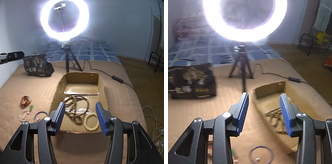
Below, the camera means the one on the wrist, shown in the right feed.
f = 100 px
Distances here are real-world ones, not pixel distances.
Question: How much is the distance from the spot at pixel (212,105) to the spot at pixel (228,64)? Round it. Use a full sentence.
Answer: The distance of the spot at pixel (212,105) from the spot at pixel (228,64) is about 29 centimetres.

Question: closer to camera: the spot at pixel (228,64) or the spot at pixel (229,45)? Use a full sentence.
Answer: Of the spot at pixel (229,45) and the spot at pixel (228,64), the one nearer the lens is the spot at pixel (228,64).

Question: does the camera sit more than 20 centimetres from the spot at pixel (210,72)
Answer: yep

Question: Which lies at a shorter distance from the camera: the spot at pixel (190,47) or the spot at pixel (212,105)? Use a full sentence.
Answer: Of the spot at pixel (190,47) and the spot at pixel (212,105), the lower depth value goes to the spot at pixel (212,105).

